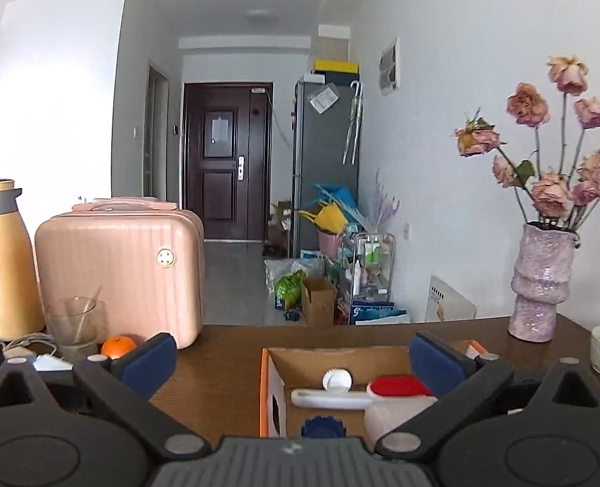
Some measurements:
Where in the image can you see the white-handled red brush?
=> (398, 385)
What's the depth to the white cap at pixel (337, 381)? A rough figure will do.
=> ~509mm.
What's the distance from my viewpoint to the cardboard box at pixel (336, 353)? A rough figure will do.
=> ~516mm.
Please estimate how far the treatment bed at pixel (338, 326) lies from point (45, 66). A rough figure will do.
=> Can't see any treatment bed.
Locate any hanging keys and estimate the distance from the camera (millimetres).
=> Not found.
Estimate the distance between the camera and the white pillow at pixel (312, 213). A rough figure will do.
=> No white pillow in view.
